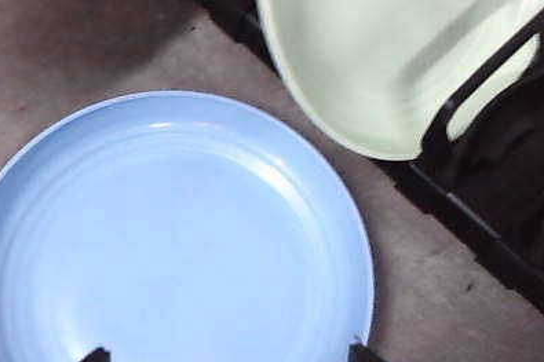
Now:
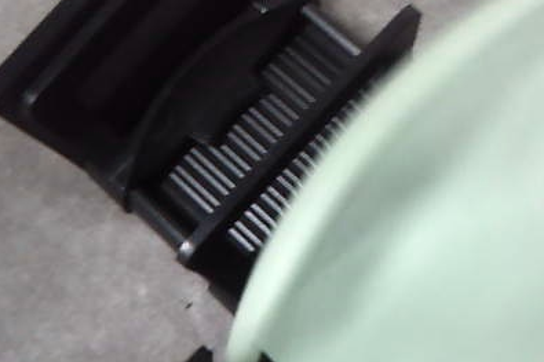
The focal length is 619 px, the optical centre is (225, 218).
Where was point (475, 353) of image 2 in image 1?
out of view
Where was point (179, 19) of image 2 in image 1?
out of view
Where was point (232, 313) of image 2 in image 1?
[224, 31]
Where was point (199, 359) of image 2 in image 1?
on the gripper
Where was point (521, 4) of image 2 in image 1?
out of view
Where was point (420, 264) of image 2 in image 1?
out of view
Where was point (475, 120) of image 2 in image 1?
out of view
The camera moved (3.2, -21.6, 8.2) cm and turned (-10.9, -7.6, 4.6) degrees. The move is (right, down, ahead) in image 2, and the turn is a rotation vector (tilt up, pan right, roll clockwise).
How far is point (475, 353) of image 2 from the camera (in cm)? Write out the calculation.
Match in image 1: out of view, so can't triangulate
Depth ≈ 16.9 cm
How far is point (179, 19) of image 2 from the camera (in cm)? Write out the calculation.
Match in image 1: out of view, so can't triangulate
Depth ≈ 22.1 cm
